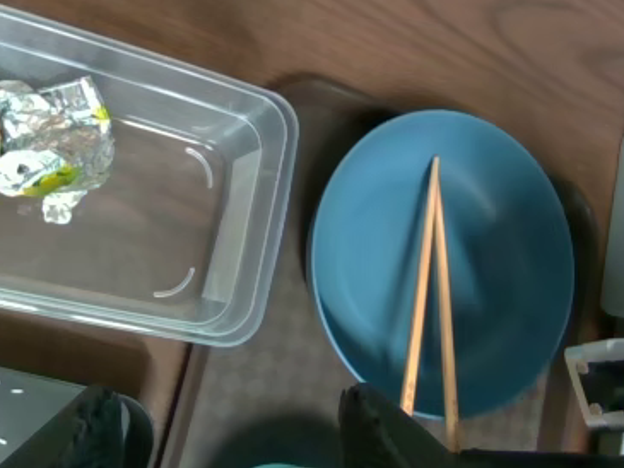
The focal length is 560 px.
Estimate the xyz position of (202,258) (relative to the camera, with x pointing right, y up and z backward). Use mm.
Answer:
(-73, -16, -362)

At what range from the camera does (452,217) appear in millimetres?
439

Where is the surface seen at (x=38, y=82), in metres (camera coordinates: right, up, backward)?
(-0.154, 0.086, -0.292)

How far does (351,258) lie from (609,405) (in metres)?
0.176

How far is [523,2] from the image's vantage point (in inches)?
19.29

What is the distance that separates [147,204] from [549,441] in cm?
35.2

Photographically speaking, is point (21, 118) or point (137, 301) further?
point (137, 301)

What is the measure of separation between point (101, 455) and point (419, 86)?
40.6 cm

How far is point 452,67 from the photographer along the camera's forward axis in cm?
45.5

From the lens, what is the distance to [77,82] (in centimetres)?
26.2

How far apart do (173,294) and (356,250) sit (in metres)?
0.134

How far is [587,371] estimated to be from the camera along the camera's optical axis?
284 millimetres

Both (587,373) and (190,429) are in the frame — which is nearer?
(587,373)

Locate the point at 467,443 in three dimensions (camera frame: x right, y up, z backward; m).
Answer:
(0.111, -0.153, -0.432)

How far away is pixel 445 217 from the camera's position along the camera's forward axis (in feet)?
1.433

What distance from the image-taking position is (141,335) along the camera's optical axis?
0.342 m

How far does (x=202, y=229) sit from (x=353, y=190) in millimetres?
109

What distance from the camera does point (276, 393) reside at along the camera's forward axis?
0.376 m

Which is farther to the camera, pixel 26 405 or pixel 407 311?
pixel 407 311

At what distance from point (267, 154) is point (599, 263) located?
331 mm

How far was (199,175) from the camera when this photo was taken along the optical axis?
1.194 feet

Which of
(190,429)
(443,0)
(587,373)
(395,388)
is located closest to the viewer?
(587,373)

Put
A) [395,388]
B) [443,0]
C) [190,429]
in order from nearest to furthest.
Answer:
[190,429]
[395,388]
[443,0]
